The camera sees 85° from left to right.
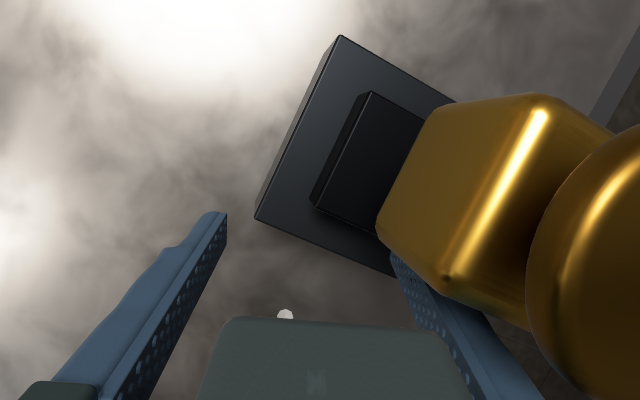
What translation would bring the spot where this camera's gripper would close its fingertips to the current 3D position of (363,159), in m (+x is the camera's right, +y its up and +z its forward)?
(0.028, 0.040, 0.022)

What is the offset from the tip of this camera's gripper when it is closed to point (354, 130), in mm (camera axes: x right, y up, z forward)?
(23, 55, 18)

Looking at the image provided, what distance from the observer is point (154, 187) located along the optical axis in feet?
0.808

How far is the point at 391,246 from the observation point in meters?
0.112

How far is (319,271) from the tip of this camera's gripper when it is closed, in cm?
11.8

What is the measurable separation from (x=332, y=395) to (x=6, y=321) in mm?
313

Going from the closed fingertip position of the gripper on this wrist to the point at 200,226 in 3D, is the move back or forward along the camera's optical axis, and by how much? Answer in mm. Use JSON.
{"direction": "back", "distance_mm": 23}

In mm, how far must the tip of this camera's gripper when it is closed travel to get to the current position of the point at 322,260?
114

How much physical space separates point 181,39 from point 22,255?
18.4cm

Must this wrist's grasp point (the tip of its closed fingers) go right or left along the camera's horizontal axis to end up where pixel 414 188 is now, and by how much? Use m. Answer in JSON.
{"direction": "right", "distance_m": 0.034}

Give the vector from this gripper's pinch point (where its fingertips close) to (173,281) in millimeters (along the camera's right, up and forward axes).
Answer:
(-41, -8, -60)

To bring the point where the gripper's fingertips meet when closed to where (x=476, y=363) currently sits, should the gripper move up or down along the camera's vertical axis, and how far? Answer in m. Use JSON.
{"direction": "down", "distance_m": 0.024}

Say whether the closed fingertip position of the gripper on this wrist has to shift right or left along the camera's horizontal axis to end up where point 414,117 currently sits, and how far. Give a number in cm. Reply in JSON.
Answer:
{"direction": "right", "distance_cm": 5.6}

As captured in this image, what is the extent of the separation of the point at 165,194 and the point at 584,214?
0.807 ft

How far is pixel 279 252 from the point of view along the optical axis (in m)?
0.270

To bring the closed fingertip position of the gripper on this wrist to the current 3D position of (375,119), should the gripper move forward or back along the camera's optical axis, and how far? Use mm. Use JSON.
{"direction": "forward", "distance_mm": 19}

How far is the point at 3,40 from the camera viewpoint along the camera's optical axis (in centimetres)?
21.6

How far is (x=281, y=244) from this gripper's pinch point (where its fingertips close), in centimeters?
10.6

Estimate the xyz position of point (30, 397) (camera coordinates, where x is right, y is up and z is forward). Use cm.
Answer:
(-5.3, -3.6, 6.4)

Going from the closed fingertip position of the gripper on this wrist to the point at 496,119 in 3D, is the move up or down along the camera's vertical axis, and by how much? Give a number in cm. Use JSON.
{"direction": "up", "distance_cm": 3.7}
